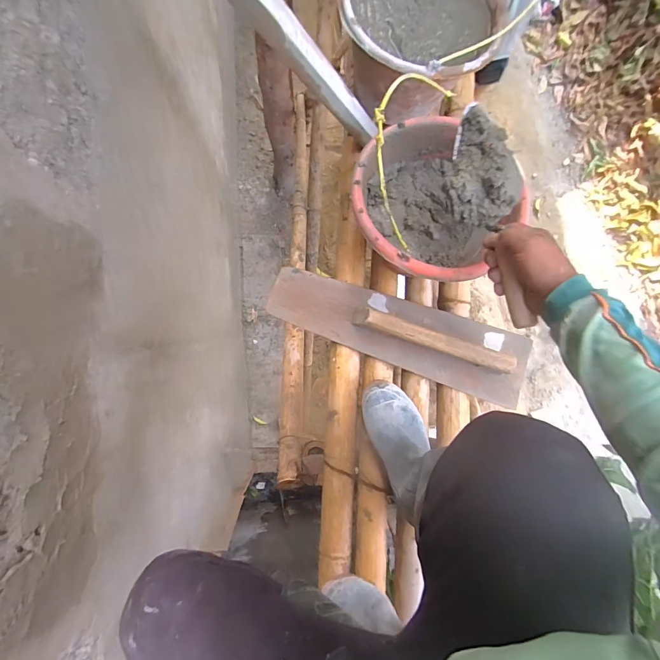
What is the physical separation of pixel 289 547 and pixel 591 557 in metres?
2.57

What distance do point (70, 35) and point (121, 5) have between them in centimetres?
39.3

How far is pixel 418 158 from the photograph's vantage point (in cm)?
71.9

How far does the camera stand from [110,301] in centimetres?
87.3

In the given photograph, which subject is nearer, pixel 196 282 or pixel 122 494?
pixel 122 494

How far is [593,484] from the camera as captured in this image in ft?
0.91

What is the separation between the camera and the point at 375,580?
722 millimetres

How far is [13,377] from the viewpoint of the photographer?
0.57m

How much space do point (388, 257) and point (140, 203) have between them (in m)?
0.87

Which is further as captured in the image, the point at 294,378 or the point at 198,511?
the point at 198,511

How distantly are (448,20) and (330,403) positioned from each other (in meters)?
0.75

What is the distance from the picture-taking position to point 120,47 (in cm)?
101.5

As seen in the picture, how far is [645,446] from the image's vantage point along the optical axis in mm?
344

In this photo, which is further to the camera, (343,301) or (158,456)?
(158,456)

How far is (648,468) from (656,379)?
82mm

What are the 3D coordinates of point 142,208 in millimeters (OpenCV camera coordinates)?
(-565, -366, 1125)

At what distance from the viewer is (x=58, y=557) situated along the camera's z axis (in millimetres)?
648

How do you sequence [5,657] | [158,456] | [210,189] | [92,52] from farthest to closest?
[210,189] → [158,456] → [92,52] → [5,657]

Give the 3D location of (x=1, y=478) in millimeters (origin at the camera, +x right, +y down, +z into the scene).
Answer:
(-481, 218, 548)

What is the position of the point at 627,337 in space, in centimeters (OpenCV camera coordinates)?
(29.1, 0.7, 36.5)

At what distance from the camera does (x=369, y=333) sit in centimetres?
75.8

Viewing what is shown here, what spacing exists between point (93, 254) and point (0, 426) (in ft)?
1.33

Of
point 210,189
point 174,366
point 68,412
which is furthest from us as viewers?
point 210,189
